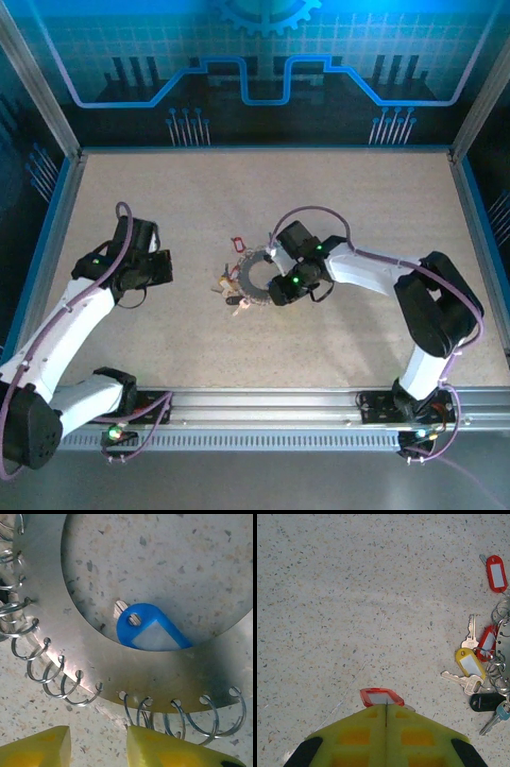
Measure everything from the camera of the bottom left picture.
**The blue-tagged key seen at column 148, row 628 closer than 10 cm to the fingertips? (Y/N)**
Y

